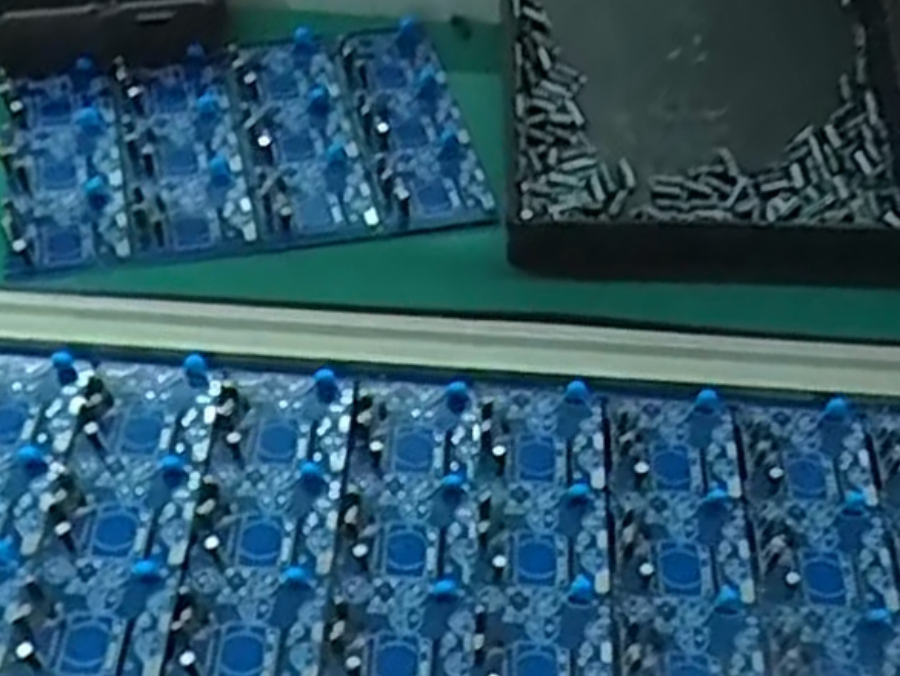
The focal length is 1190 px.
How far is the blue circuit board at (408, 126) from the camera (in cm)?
53.7
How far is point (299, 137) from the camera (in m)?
0.52
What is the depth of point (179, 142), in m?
0.51
